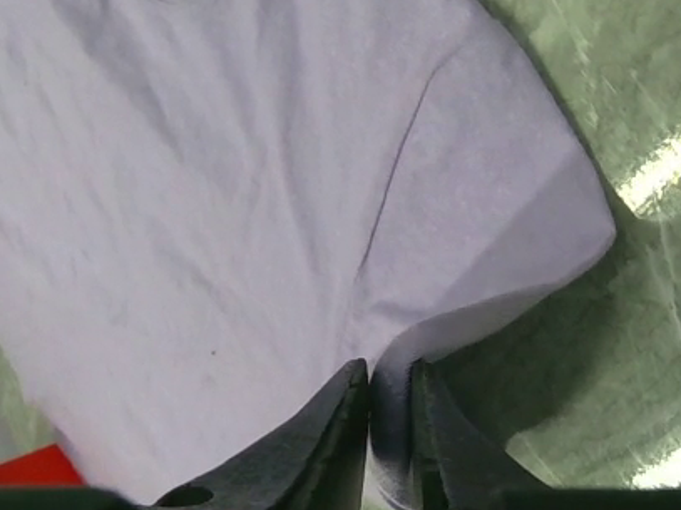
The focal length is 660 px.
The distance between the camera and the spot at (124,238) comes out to 460 mm.
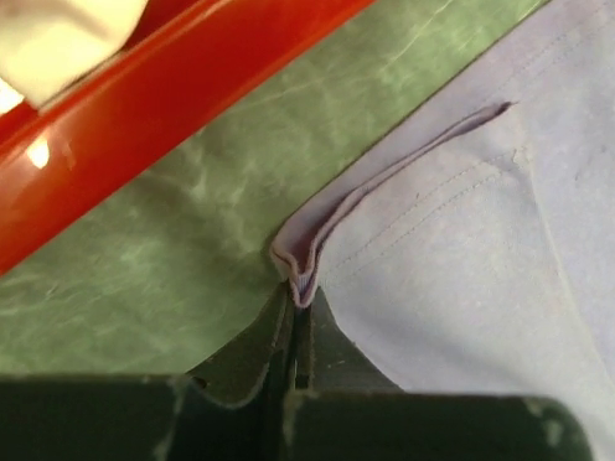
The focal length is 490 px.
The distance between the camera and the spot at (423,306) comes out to 183 mm.
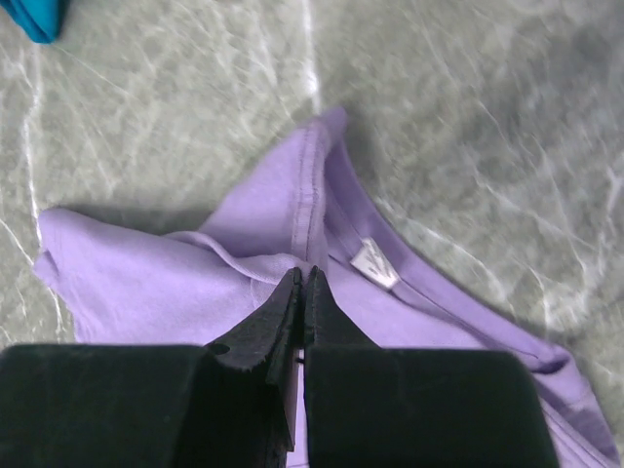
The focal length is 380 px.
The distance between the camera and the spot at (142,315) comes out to 244 mm.
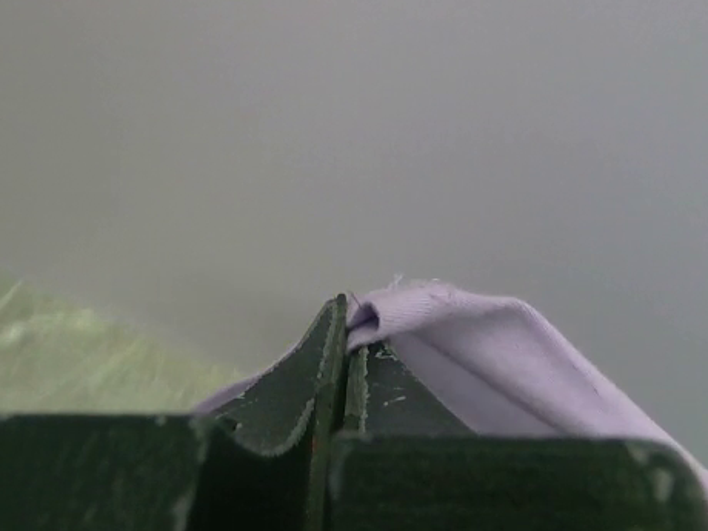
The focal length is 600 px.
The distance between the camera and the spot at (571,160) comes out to 343 mm.
